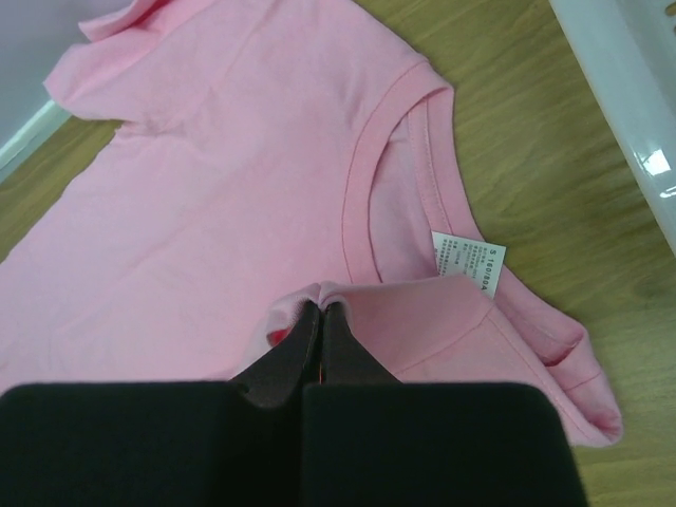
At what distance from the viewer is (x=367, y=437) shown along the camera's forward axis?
31 millimetres

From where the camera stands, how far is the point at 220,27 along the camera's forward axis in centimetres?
29.2

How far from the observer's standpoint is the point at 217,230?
321 millimetres

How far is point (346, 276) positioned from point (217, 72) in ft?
0.58

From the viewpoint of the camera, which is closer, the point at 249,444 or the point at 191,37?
the point at 249,444

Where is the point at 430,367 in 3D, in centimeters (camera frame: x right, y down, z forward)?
(5.2, 6.4, 24.0)

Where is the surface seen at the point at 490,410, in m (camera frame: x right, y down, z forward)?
(0.012, 0.012, 0.033)

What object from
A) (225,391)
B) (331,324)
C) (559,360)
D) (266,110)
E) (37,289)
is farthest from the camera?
(37,289)

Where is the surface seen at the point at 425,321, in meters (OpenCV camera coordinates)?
(0.041, 0.032, 0.203)

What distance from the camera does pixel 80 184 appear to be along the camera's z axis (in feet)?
1.28

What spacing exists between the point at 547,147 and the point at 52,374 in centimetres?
52.0

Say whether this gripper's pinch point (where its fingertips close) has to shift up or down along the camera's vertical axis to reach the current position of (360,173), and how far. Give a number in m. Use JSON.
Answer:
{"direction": "up", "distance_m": 0.071}

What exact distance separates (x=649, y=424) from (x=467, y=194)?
149 millimetres

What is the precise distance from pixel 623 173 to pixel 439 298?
109 millimetres

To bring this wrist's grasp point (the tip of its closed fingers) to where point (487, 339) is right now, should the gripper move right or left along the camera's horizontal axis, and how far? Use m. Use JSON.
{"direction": "right", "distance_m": 0.086}

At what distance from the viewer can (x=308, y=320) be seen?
12.4 centimetres

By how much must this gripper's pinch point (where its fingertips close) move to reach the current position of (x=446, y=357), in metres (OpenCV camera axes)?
(0.066, 0.038, 0.087)

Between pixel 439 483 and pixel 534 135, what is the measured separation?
225 millimetres

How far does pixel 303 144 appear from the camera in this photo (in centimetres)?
27.9

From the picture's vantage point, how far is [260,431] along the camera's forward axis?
0.05 m

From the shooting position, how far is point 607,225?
0.21 m

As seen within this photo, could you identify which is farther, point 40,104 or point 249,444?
point 40,104

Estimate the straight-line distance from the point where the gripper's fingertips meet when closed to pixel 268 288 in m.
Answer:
0.16

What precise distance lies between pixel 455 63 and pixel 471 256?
0.11 metres

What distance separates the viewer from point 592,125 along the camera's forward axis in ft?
0.67

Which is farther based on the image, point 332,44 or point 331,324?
point 332,44

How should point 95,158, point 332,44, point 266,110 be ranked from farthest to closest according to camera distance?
point 95,158
point 266,110
point 332,44
